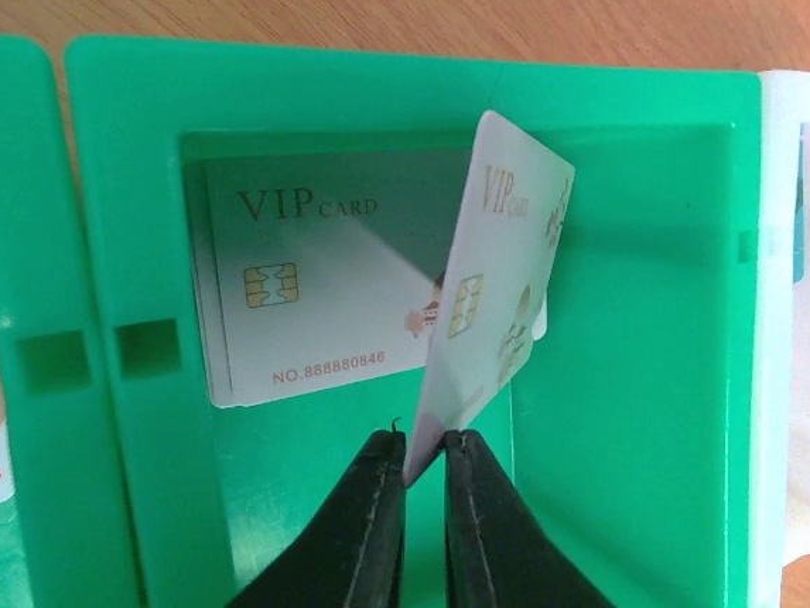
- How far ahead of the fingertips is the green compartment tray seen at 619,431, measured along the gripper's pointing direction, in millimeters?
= 40
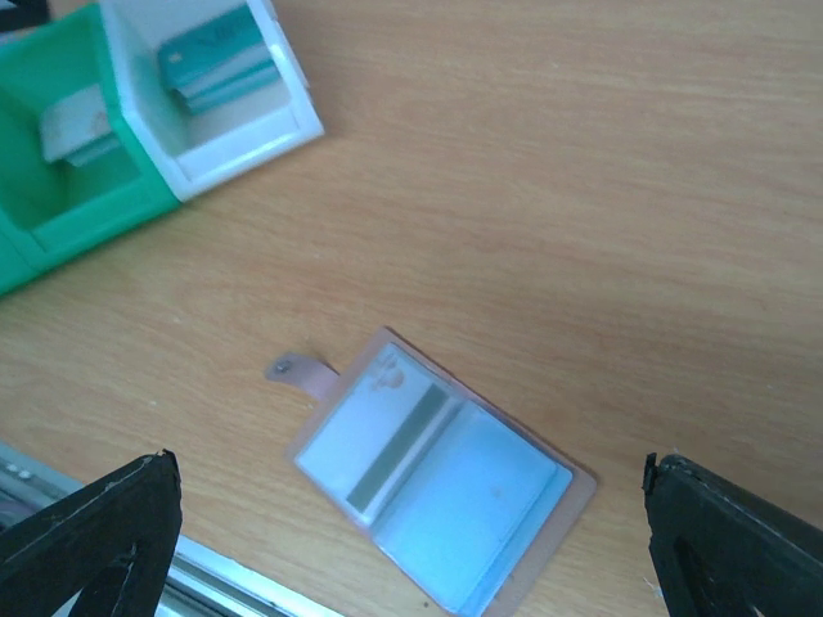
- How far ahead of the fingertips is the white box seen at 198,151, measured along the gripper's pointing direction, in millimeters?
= 300
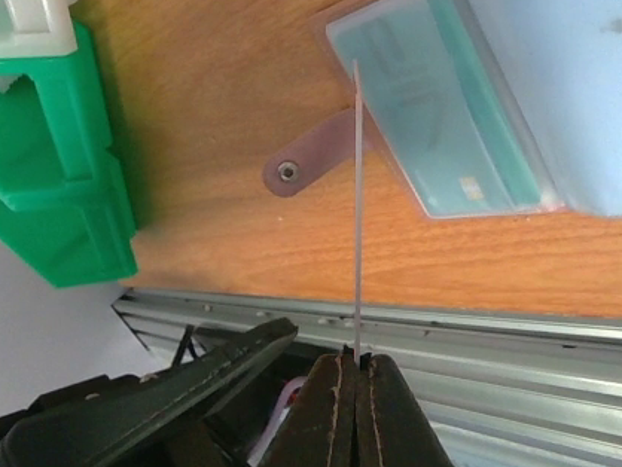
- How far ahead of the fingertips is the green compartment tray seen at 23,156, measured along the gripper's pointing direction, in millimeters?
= 295
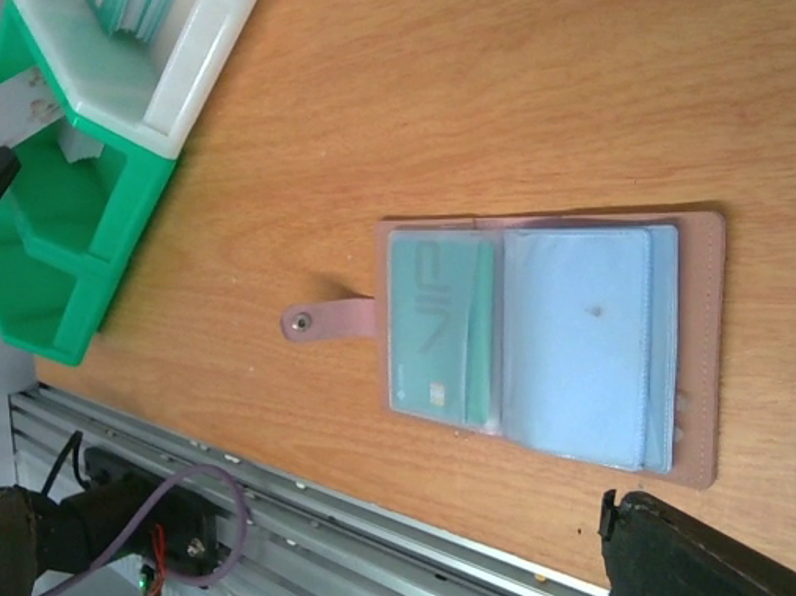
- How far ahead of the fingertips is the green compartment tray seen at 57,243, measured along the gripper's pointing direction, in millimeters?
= 356
